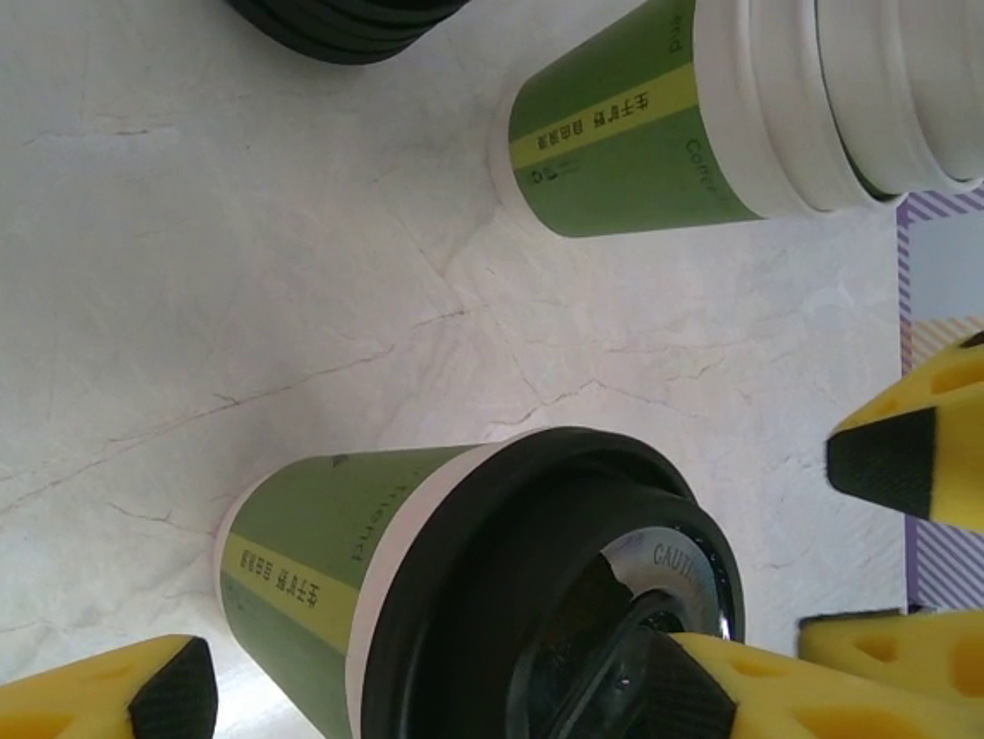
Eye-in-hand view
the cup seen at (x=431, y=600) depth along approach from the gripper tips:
0.5 in.
